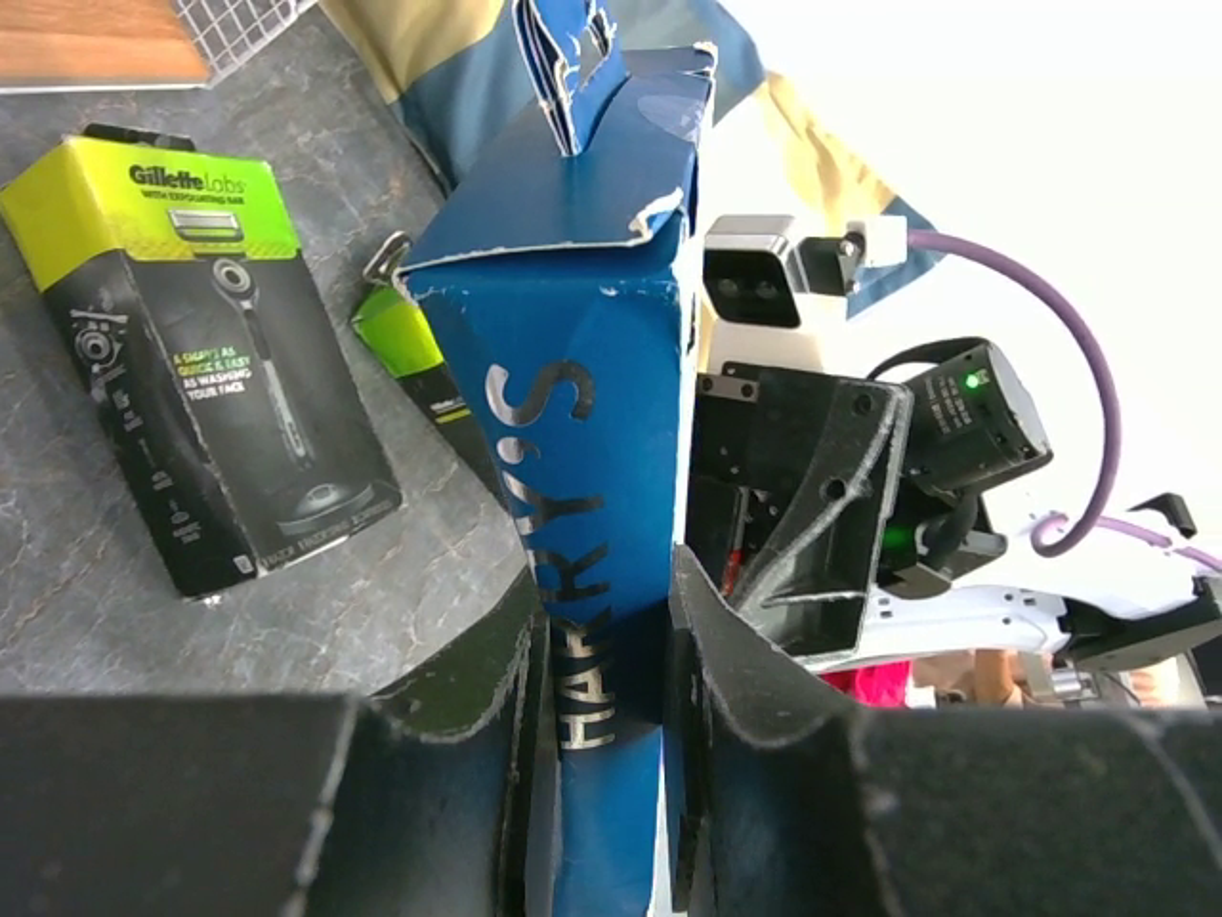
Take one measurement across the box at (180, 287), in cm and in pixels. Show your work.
Actual span ≈ 19.3 cm
Edges: (106, 128), (304, 554)
Apparent span = √((304 - 106)² + (554 - 128)²) = 470 px
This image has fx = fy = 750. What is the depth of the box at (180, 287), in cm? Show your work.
Depth = focal length · actual span / apparent span = 750 · 19.3 / 470 = 30.8 cm
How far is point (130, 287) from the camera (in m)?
0.283
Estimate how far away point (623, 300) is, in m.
0.081
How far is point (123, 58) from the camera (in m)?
0.352
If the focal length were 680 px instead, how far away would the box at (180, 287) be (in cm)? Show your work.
Depth = focal length · actual span / apparent span = 680 · 19.3 / 470 = 27.9 cm
